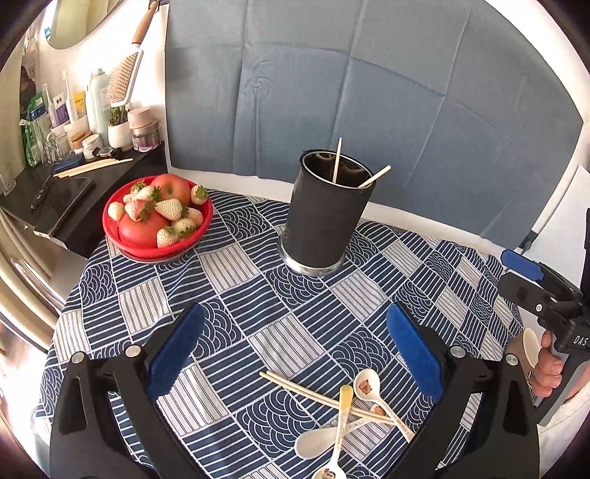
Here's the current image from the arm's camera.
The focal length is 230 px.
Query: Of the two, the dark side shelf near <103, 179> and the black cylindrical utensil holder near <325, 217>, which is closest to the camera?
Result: The black cylindrical utensil holder, it seems.
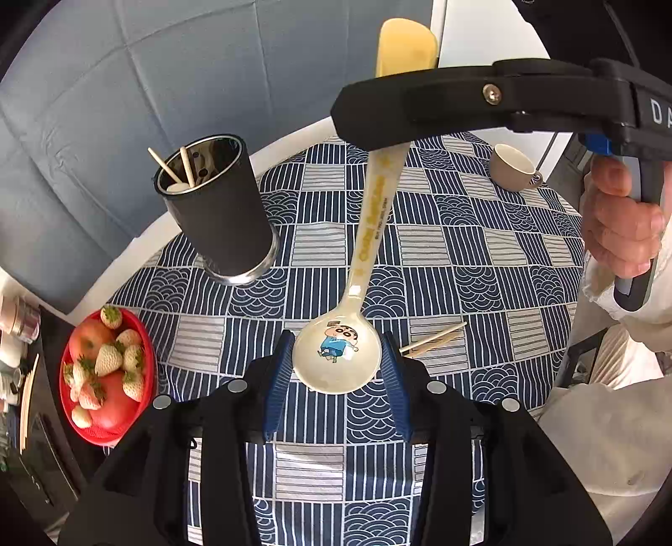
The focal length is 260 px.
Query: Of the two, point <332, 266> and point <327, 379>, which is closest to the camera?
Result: Point <327, 379>, it seems.
